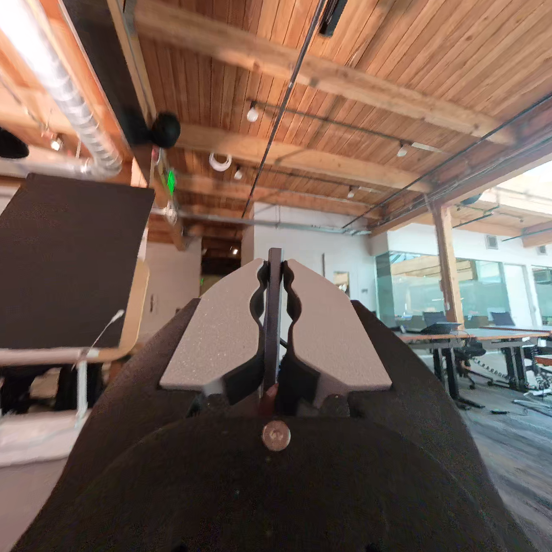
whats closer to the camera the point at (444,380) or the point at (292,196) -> the point at (444,380)
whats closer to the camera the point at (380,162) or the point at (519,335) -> the point at (519,335)
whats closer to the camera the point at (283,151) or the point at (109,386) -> the point at (109,386)
